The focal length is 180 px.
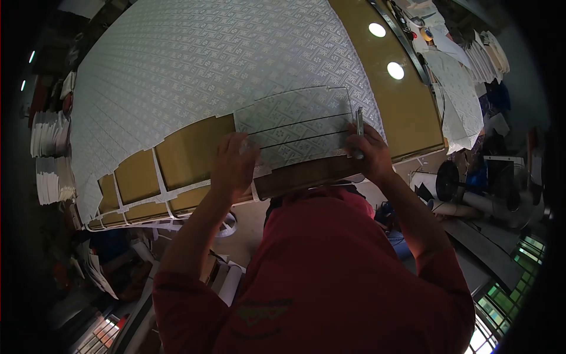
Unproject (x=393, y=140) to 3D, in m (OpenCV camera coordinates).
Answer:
(0.302, -0.084, 0.409)

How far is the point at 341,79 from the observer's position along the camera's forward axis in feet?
1.250

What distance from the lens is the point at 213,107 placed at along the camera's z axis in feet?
1.365

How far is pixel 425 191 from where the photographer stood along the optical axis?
122.4 cm

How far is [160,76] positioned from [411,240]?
2.677ft

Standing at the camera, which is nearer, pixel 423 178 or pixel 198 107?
pixel 198 107

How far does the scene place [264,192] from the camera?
441mm

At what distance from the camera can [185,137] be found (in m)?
0.434

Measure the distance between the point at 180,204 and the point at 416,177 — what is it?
5.359 ft

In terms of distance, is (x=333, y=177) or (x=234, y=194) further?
(x=333, y=177)

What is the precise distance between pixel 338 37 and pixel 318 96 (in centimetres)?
19.2

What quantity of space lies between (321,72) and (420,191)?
4.800 feet

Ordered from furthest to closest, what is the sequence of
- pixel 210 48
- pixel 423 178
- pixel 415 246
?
pixel 423 178 > pixel 210 48 > pixel 415 246

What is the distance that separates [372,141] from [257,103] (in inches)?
10.63

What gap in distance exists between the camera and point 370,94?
0.376 meters

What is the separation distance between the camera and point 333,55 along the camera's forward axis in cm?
37.4

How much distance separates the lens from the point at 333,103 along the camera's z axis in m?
0.389

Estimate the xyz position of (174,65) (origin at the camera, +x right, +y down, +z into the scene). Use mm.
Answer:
(-324, -327, 411)

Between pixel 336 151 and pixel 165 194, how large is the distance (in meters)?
0.485

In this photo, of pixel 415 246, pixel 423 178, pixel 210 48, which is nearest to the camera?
pixel 415 246

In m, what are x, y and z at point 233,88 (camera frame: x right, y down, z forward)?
(-0.115, -0.208, 0.407)

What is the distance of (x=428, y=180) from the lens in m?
1.198

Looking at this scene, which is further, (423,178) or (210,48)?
(423,178)
